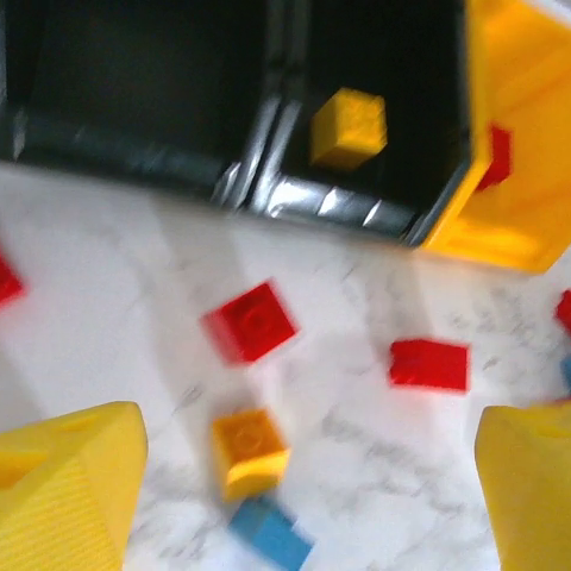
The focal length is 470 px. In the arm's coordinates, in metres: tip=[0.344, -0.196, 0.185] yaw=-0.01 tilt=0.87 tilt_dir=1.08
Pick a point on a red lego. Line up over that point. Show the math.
Red lego: pixel (499, 155)
Where the gripper would land: (157, 404)
Offset right in the picture ≈ 0.228 m
Offset up in the picture ≈ 0.183 m
Picture right, in the arm's axes = (cos(yaw), sin(yaw)) = (cos(-0.01), sin(-0.01)) = (1.000, -0.010)
Picture up, in the arm's axes = (-sin(yaw), cos(yaw)) = (0.010, 1.000)
Move = offset right × picture right + offset up × picture up = 0.228 × (1.000, -0.010) + 0.183 × (0.010, 1.000) = (0.230, 0.181) m
Target = tip + move = (0.344, -0.196) + (0.230, 0.181) = (0.574, -0.015) m
Distance to move = √(0.230² + 0.181²) = 0.293 m
Already lined up (within 0.02 m)? 0.293 ≥ 0.02, so no
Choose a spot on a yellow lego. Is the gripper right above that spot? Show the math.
Yellow lego: pixel (349, 127)
Where the gripper would land: (157, 404)
Offset right in the picture ≈ 0.089 m
Offset up in the picture ≈ 0.161 m
Picture right, in the arm's axes = (cos(yaw), sin(yaw)) = (cos(-0.01), sin(-0.01)) = (1.000, -0.010)
Picture up, in the arm's axes = (-sin(yaw), cos(yaw)) = (0.010, 1.000)
Move = offset right × picture right + offset up × picture up = 0.089 × (1.000, -0.010) + 0.161 × (0.010, 1.000) = (0.091, 0.160) m
Target = tip + move = (0.344, -0.196) + (0.091, 0.160) = (0.435, -0.036) m
Distance to move = √(0.091² + 0.160²) = 0.184 m
Lined up (within 0.02 m)? 0.184 ≥ 0.02, so no
